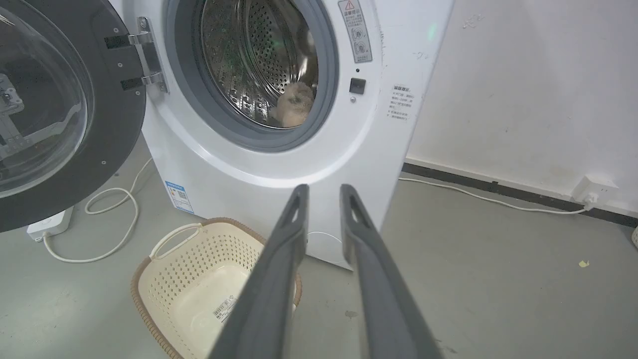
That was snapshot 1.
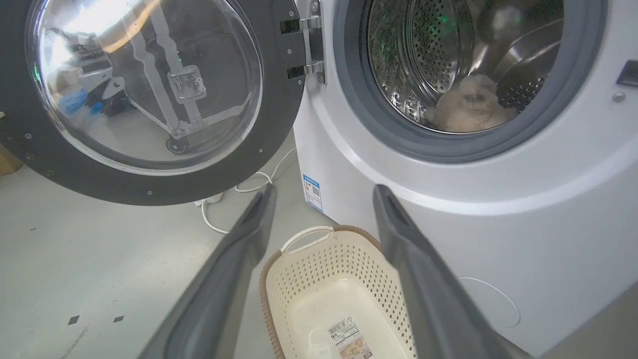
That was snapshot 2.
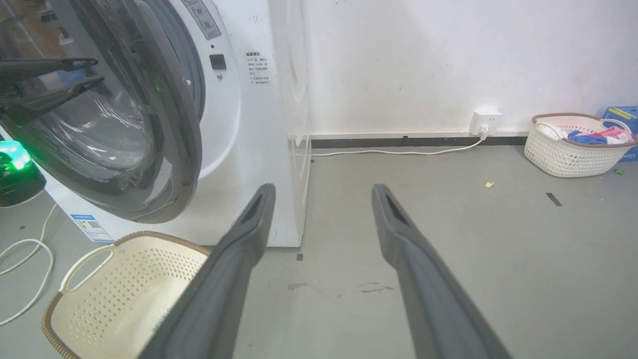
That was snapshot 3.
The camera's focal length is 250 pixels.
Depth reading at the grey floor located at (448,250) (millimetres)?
655 millimeters

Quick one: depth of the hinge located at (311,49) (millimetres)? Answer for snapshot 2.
452 millimeters

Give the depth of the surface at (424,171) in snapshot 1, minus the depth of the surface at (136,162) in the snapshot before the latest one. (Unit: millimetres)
585 millimeters

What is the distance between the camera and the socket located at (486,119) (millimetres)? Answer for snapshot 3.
951 millimeters

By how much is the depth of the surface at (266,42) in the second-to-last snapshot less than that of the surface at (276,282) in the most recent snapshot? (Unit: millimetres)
204 millimeters

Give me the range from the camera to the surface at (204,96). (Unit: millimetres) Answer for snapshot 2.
402 millimeters

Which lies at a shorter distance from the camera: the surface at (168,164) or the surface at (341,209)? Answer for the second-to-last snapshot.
The surface at (168,164)

